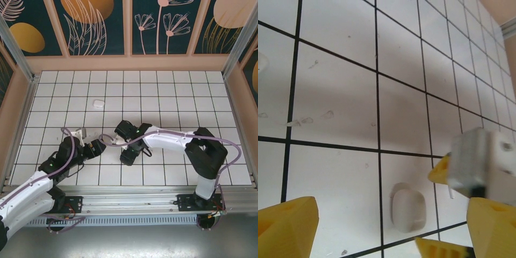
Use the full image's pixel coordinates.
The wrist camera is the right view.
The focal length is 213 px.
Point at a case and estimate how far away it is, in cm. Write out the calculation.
Pixel: (407, 208)
Edge pixels: (409, 189), (409, 232)
Apparent size = 232 − 189 = 43 px
Actual size ≈ 4.6 cm
Depth = focal length × actual size / apparent size = 213 × 4.6 / 43 = 22.8 cm
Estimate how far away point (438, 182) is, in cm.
25.1
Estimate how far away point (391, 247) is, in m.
0.225
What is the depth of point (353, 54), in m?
0.246
